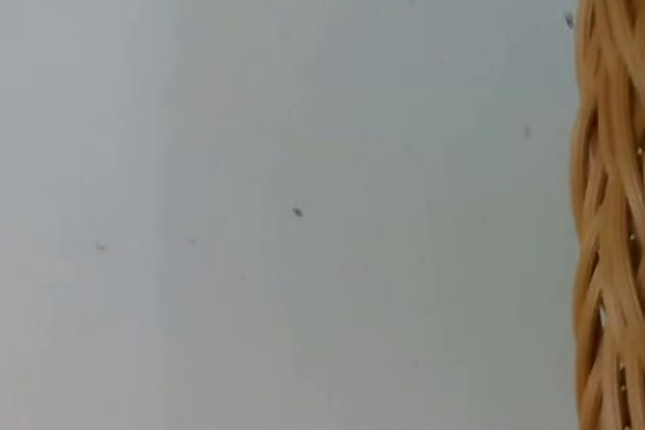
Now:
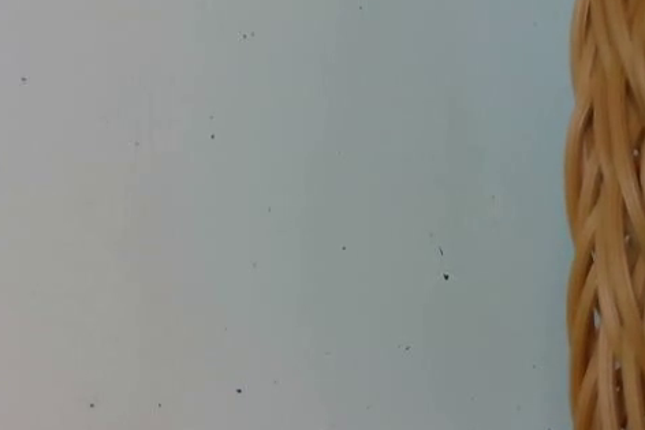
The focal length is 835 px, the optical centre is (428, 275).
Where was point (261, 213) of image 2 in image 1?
out of view
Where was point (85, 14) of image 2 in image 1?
out of view
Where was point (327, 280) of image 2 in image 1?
[401, 54]
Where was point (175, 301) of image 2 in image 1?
[195, 99]
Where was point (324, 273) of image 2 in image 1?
[396, 45]
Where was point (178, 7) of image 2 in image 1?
out of view
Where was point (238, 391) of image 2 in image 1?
[300, 209]
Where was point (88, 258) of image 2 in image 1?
[67, 54]
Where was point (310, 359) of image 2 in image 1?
[394, 160]
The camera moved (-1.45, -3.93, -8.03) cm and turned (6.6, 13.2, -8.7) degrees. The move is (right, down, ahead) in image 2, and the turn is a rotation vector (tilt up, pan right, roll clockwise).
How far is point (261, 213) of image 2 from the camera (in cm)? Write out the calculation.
Same point in image 1: out of view, so can't triangulate
Depth ≈ 29.2 cm
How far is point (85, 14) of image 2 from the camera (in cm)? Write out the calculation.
Same point in image 1: out of view, so can't triangulate
Depth ≈ 26.8 cm
